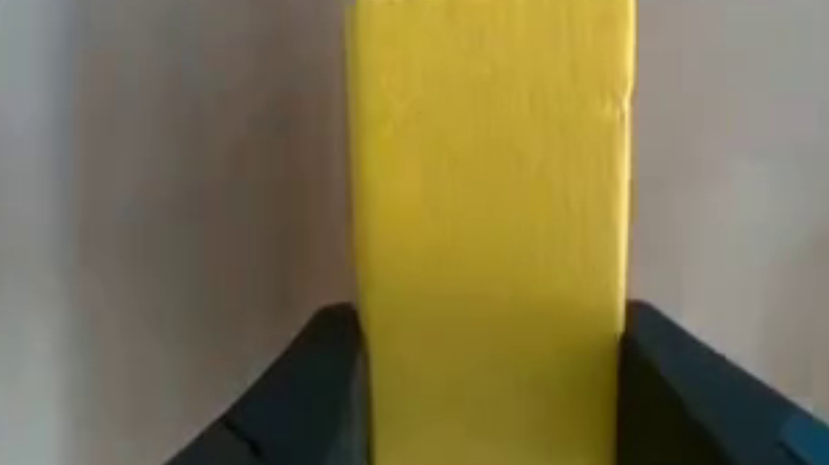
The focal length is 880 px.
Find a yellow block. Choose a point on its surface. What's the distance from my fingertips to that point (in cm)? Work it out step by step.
Where the fingertips would meet: pixel (479, 344), depth ≈ 10.9 cm
Yellow block: pixel (490, 66), depth ≈ 8.8 cm
Forward = object depth - fingertip depth = 8.8 - 10.9 = -2.1 cm
Right of the fingertips ≈ -0.1 cm
Down from the fingertips ≈ -3.1 cm
Total distance = √(forward² + right² + down²) = √((-2.1)² + (-0.1)² + (-3.1)²) = 3.7 cm
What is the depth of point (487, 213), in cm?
9.1
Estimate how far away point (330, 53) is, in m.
0.118
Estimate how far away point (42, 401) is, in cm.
12.3
